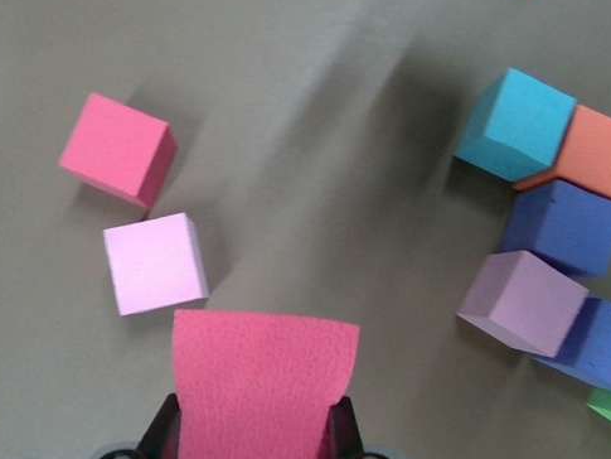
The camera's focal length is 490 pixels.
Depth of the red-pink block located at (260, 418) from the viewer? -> 13.7 cm
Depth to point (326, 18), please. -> 44.7 cm
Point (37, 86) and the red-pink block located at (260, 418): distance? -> 39.3 cm
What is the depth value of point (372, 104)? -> 44.2 cm
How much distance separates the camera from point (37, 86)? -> 41.3 cm
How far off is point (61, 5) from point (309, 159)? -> 25.4 cm
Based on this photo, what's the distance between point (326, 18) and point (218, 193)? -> 18.6 cm
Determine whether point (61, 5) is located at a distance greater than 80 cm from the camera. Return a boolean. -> false
